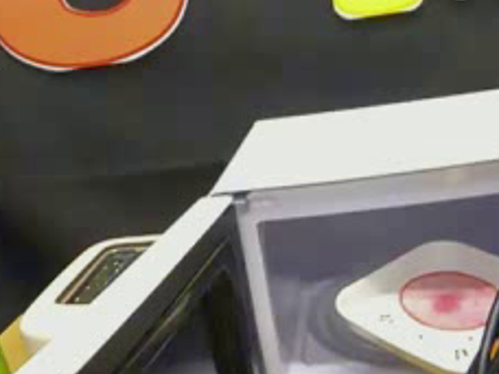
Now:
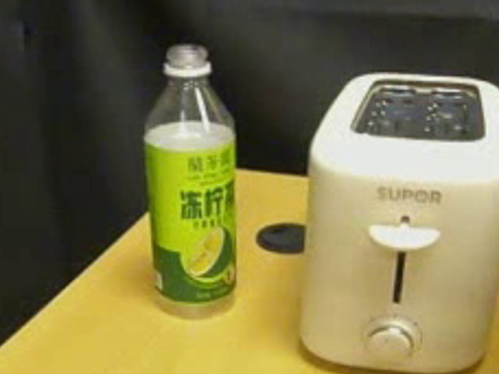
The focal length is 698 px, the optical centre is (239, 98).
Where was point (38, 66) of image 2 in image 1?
out of view
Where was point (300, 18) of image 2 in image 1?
[78, 187]
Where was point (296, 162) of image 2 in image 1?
hidden
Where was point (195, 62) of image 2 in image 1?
out of view
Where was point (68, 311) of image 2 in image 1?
out of view
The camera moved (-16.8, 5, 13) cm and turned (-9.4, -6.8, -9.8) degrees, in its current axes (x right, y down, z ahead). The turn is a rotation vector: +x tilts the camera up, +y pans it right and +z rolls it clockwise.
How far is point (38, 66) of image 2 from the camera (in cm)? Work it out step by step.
Same point in image 1: out of view, so can't triangulate
Estimated depth ≈ 80.0 cm
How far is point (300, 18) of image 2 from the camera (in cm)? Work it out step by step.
Same point in image 1: (78, 187)
Lens distortion: too large to triangulate
Estimated depth ≈ 73.6 cm
